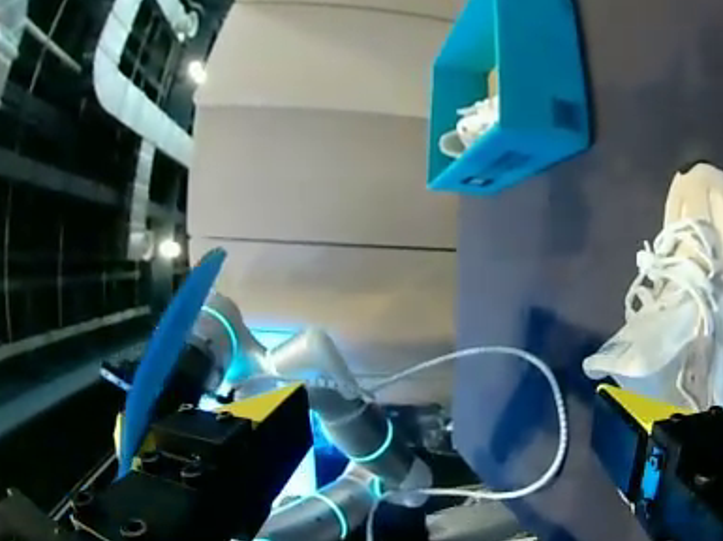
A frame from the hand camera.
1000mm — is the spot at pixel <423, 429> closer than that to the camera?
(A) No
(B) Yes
(A) No
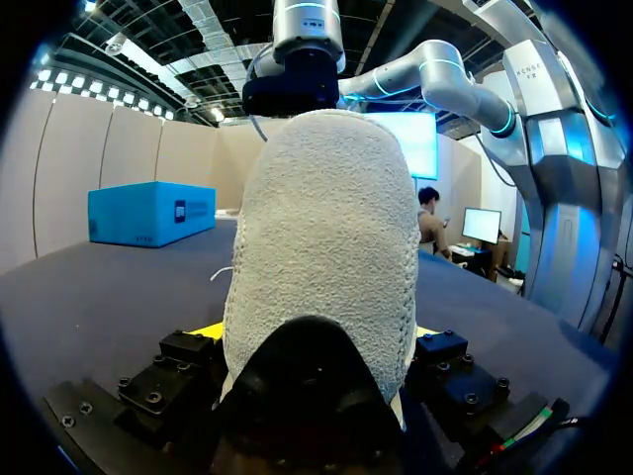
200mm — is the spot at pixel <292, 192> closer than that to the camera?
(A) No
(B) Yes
(B) Yes
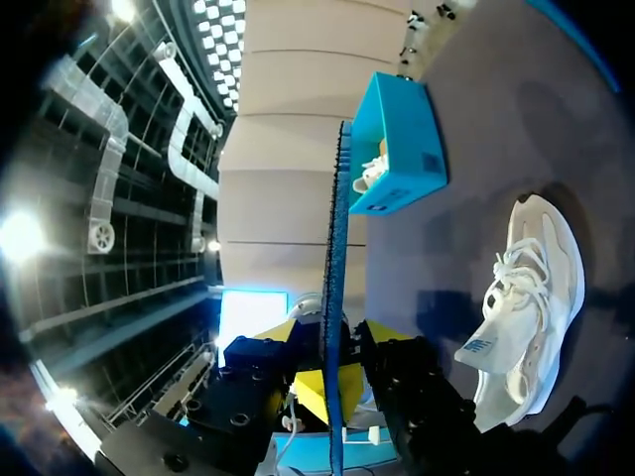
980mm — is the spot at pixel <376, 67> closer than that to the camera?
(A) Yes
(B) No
(B) No
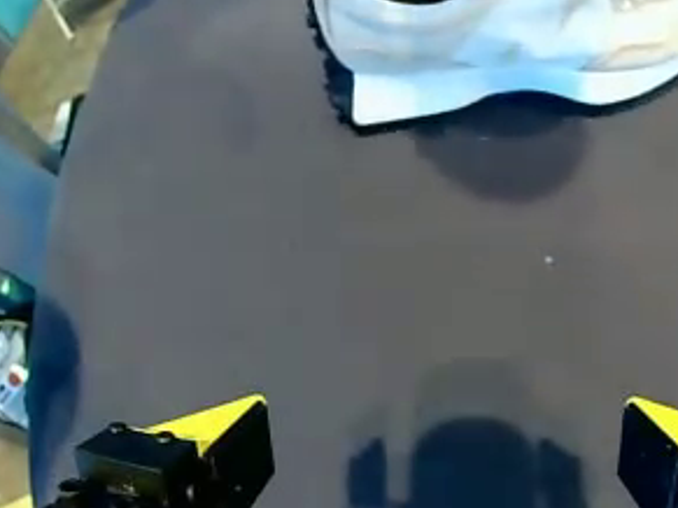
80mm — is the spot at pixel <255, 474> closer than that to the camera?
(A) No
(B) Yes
(A) No
